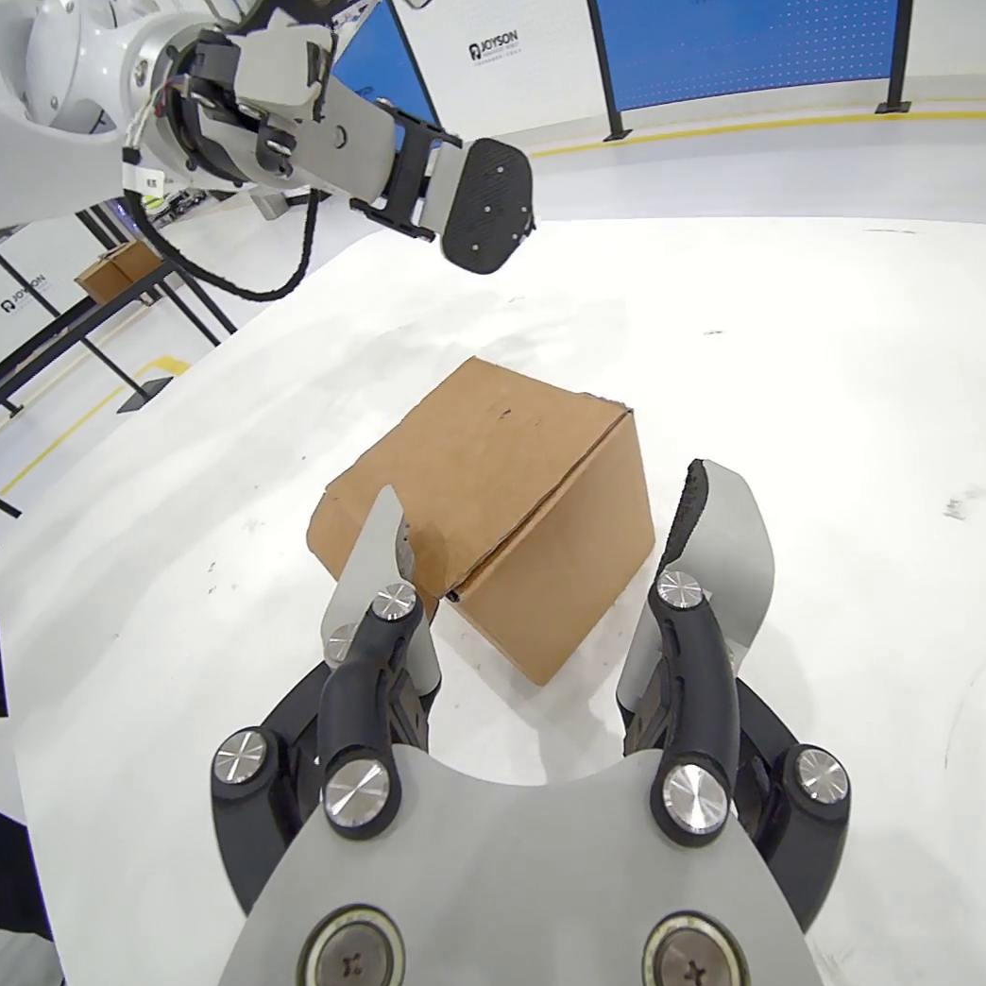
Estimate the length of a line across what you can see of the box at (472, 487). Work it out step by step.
Real span ≈ 10.9 cm
Edges: (382, 439), (634, 573)
Span in pixels = sqrt((634 - 382)^2 + (573 - 439)^2) = 285 px
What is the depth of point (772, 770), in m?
0.070
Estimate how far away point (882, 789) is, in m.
0.126
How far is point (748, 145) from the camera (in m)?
1.901
